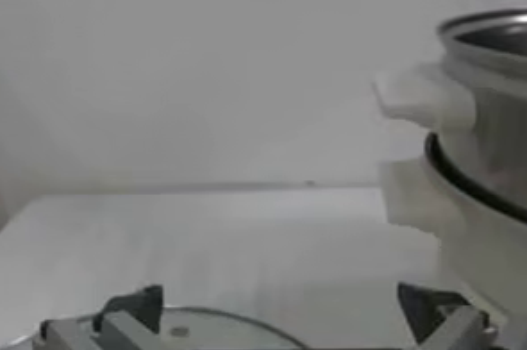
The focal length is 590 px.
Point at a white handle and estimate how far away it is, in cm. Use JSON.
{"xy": [422, 97], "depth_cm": 30.0}
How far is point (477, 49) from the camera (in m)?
0.28
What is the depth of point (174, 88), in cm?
68.9
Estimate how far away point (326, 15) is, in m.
0.65
